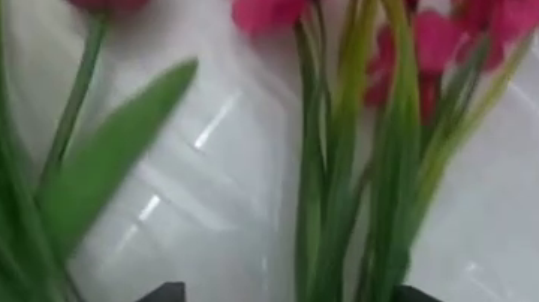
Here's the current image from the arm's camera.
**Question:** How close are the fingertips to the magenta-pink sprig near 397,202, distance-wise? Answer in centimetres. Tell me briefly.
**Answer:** The magenta-pink sprig near 397,202 lies roughly 3.7cm from the fingertips.

